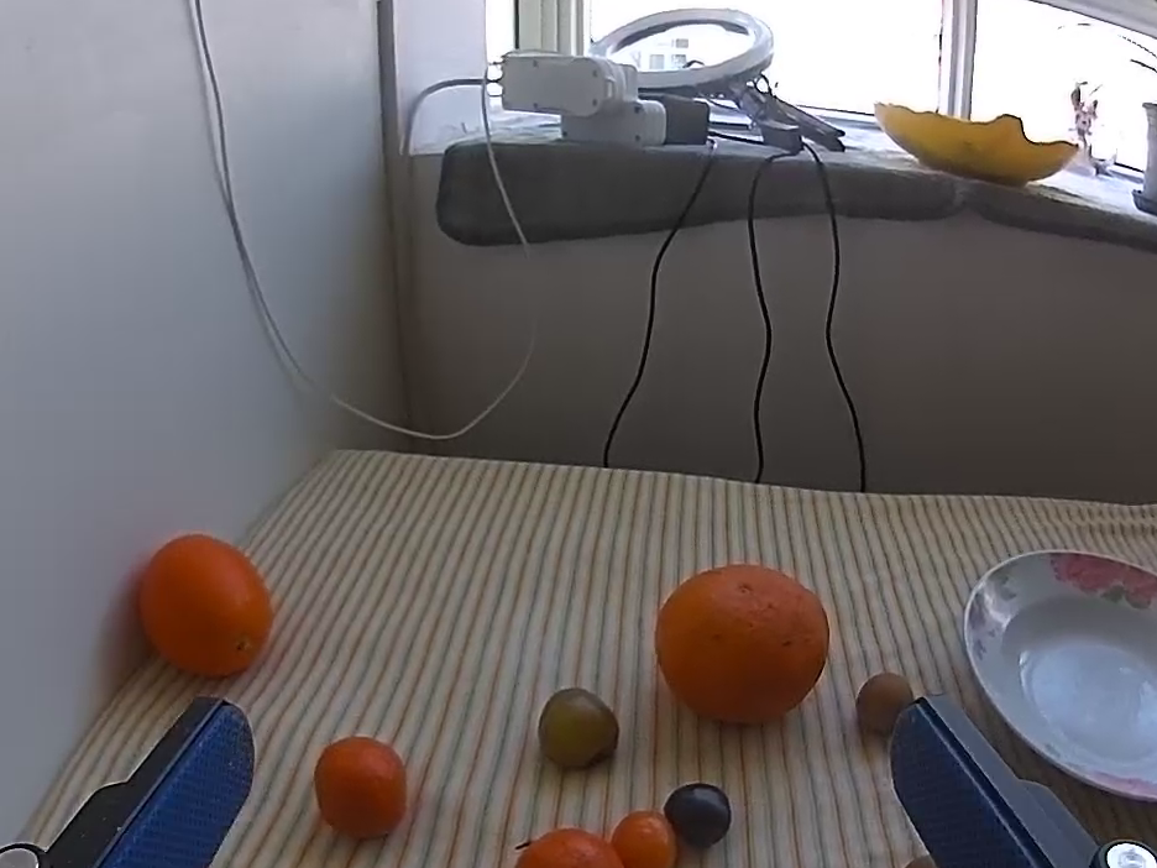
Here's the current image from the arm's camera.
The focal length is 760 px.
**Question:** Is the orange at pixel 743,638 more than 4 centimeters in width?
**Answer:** yes

